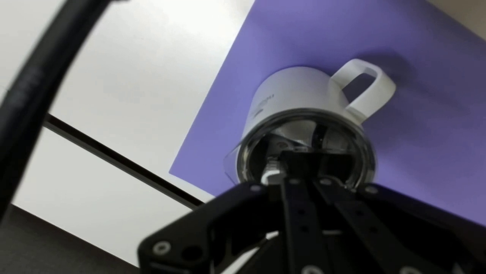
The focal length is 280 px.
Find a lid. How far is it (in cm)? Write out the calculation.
Position in the image: (308, 130)
Edges: (238, 144), (372, 150)
Apparent size = √((372 − 238)² + (150 − 144)²) = 134 px
Physical size ≈ 7.8 cm
Distance from the camera = focal length × physical size / apparent size = 280 × 7.8 / 134 = 16.3 cm
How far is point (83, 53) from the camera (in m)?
0.259
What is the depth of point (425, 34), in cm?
21.2
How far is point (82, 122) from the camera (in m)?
0.296
